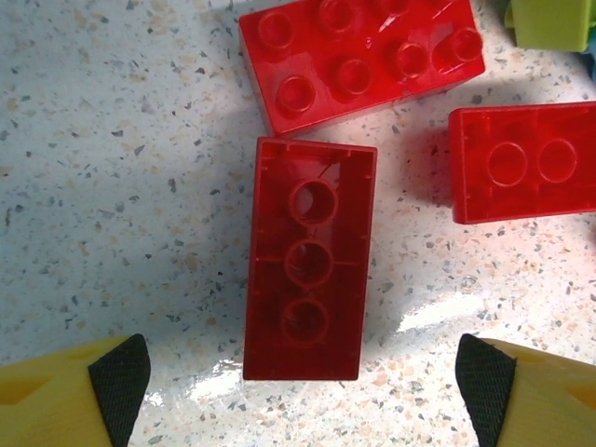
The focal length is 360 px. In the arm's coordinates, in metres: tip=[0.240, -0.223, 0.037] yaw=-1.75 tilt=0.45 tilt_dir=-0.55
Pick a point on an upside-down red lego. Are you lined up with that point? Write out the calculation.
Upside-down red lego: pixel (309, 279)
Going straight down, the gripper lands at: (298, 346)
Gap right in the picture ≈ 0.003 m
Gap up in the picture ≈ 0.018 m
Picture right, in the arm's axes = (cos(yaw), sin(yaw)) = (cos(-1.75), sin(-1.75)) = (-0.178, -0.984)
Picture up, in the arm's axes = (-sin(yaw), cos(yaw)) = (0.984, -0.178)
Move = gap right × picture right + gap up × picture up = 0.003 × (-0.178, -0.984) + 0.018 × (0.984, -0.178) = (0.017, -0.006) m
New position = tip + move = (0.240, -0.223) + (0.017, -0.006) = (0.257, -0.229) m
Distance to move = √(0.017² + (-0.006)²) = 0.018 m
Lined up (within 0.02 m)? 0.018 < 0.02, so yes
